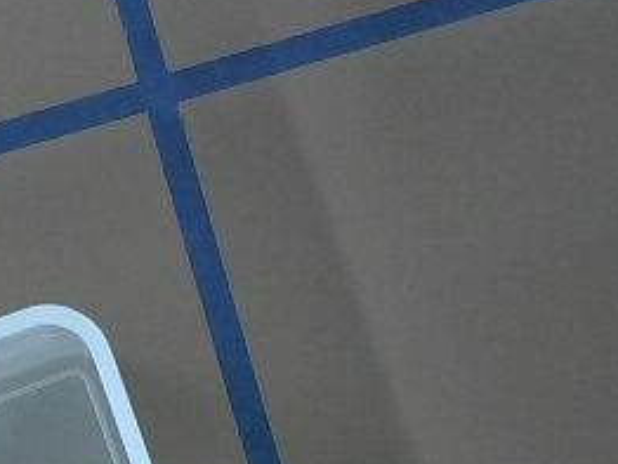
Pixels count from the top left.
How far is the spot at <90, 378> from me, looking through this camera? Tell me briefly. Depth: 333 mm.
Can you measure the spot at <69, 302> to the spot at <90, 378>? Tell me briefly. Close to 25 mm.
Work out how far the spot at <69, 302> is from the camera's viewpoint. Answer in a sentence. It's roughly 340 mm from the lens.
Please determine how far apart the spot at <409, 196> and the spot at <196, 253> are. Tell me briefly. Looks like 70 mm.
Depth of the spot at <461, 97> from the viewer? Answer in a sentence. The spot at <461, 97> sits about 360 mm away.
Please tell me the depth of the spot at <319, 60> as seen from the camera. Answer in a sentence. It's about 356 mm away.
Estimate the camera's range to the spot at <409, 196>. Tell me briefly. Estimated at 356 mm.
